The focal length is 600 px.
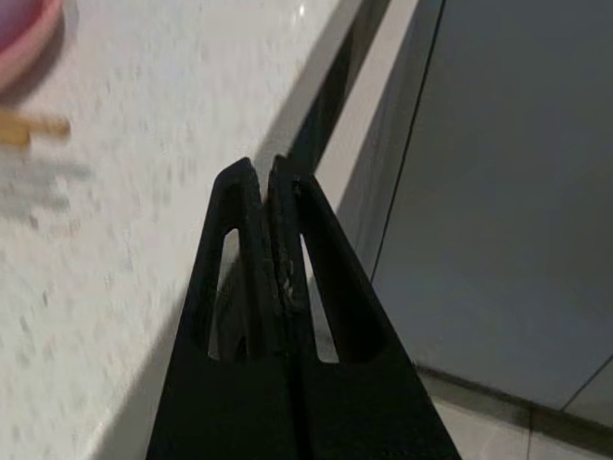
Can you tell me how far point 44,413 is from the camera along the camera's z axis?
149mm

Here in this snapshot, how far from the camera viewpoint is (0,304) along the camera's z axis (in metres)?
0.166

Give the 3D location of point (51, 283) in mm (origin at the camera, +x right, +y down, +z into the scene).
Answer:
(-77, 16, 172)

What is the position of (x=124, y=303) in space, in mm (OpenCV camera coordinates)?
(-53, 22, 170)

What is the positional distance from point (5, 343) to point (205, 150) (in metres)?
0.093

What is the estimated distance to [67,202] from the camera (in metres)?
0.191

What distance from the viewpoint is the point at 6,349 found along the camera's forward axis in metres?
0.158

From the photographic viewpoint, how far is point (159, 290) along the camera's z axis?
17.5 centimetres

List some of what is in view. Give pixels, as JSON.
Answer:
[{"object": "white countertop", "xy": [130, 47]}]

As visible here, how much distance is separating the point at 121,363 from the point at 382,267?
29.74 inches

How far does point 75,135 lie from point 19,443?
0.365ft

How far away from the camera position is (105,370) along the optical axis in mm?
157

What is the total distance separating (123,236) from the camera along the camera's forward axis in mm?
184

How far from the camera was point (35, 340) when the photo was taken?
0.527 ft
